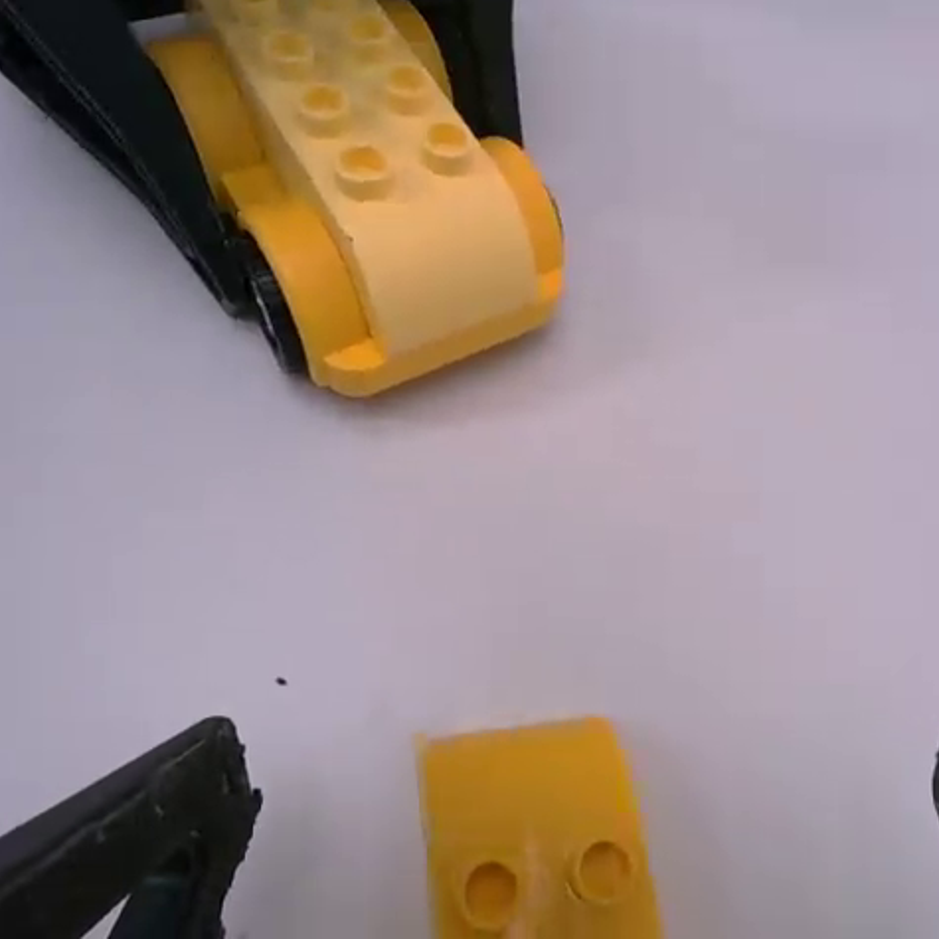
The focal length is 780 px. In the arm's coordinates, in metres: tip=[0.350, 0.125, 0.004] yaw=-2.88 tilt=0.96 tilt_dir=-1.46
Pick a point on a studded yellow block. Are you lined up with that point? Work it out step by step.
Studded yellow block: pixel (530, 809)
Where the gripper would land if lowered vertically: (562, 780)
Offset right in the image ~ -0.004 m
Offset up in the image ~ -0.004 m
Image right, in the arm's axes = (cos(yaw), sin(yaw)) = (cos(-2.88), sin(-2.88)) = (-0.966, -0.259)
Image up, in the arm's axes = (-sin(yaw), cos(yaw)) = (0.259, -0.966)
Move = offset right * image right + offset up * image up = -0.004 * (-0.966, -0.259) + (-0.004) * (0.259, -0.966) = (0.003, 0.005) m
New position = tip + move = (0.350, 0.125) + (0.003, 0.005) = (0.353, 0.130) m
Length of the move = sqrt(0.003**2 + 0.005**2) = 0.006 m
Lined up (within 0.02 m)? 0.006 < 0.02, so yes
